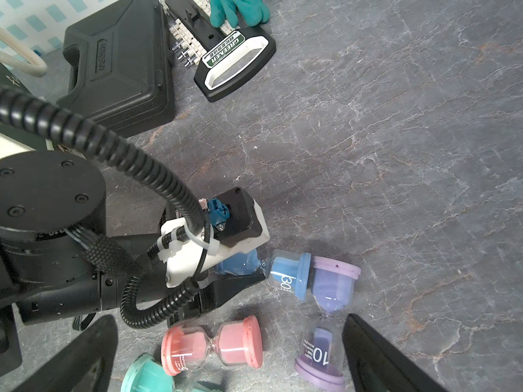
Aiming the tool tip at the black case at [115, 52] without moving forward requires 18.7 cm left and 12.0 cm up.
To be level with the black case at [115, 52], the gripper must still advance 36.3 cm.
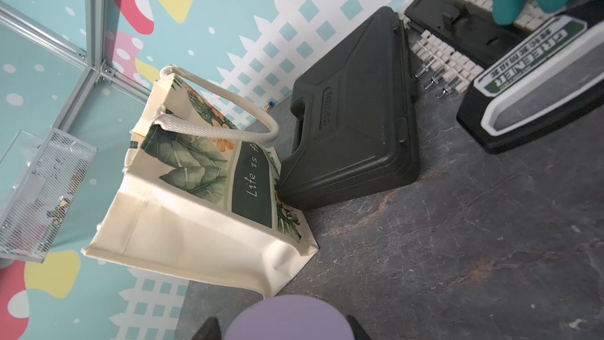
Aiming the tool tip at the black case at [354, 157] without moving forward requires 7.9 cm right and 0.9 cm up.
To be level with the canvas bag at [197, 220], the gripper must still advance 17.7 cm.
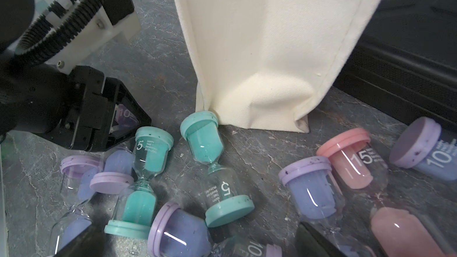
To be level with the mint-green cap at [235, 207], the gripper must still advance 5.1 cm.
